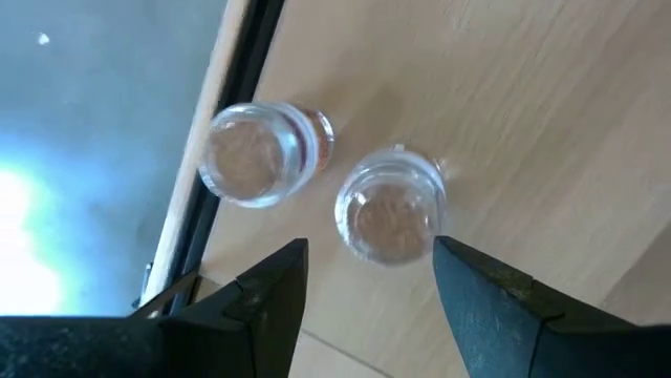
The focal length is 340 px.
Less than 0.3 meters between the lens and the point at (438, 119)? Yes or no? Yes
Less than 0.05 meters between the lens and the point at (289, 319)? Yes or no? No
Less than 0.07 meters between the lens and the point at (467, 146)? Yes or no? No
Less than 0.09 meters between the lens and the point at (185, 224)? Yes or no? No
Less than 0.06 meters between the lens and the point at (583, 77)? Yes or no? No
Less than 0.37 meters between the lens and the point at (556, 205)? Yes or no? Yes
